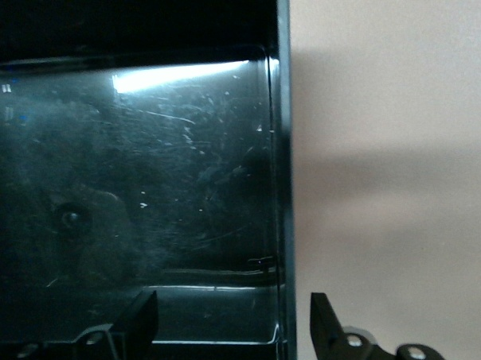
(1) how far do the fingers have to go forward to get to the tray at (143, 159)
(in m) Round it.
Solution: The tray at (143, 159) is 0.06 meters ahead.
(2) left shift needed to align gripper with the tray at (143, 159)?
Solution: Yes
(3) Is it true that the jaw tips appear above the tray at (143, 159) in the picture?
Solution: No.
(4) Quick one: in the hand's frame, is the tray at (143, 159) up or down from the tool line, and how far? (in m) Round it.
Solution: Move the gripper 0.08 meters up.
